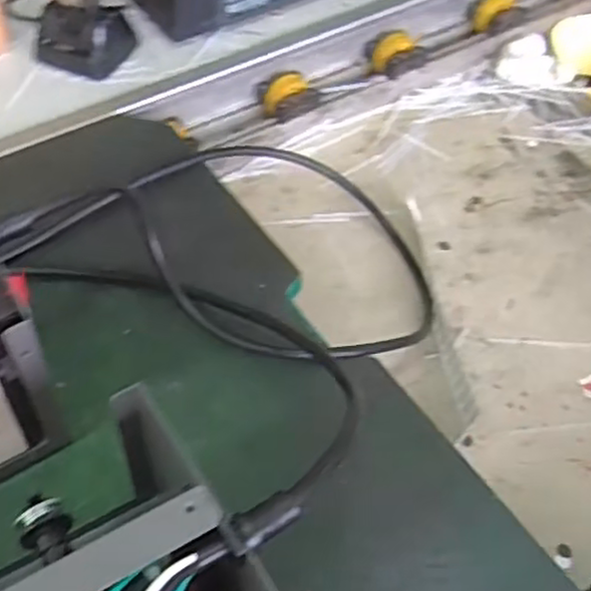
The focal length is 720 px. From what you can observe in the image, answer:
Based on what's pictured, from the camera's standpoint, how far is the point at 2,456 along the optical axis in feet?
1.429

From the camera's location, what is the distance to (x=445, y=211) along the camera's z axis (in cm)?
75.8

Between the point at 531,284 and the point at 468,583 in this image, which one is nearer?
the point at 468,583

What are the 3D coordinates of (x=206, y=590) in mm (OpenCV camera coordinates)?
(-39, 131, 308)

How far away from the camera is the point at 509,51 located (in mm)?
902

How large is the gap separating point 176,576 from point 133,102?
1.842ft

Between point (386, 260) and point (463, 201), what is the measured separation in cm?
12.7

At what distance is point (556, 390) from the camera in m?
0.634

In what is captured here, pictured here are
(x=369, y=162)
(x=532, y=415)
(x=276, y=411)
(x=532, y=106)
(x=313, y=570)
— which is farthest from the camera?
(x=532, y=106)

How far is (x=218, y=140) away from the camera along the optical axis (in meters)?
0.768

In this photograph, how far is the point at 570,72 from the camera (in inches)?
35.12

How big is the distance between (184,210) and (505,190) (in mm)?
358

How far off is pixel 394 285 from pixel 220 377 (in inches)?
9.39

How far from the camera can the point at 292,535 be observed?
1.432ft

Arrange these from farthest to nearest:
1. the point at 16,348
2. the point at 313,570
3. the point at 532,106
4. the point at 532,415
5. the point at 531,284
the point at 532,106
the point at 531,284
the point at 532,415
the point at 313,570
the point at 16,348

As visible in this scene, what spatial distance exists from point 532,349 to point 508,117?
323 mm

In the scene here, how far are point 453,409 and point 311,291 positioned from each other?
0.172 m

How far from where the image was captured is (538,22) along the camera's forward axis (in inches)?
36.58

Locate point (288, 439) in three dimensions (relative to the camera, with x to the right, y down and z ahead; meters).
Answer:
(-0.005, 0.095, 0.469)

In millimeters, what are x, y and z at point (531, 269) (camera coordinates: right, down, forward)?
(227, -23, 725)

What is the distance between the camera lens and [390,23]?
85.7 cm

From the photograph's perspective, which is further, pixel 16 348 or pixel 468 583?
pixel 468 583

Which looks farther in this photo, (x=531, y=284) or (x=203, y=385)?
(x=531, y=284)
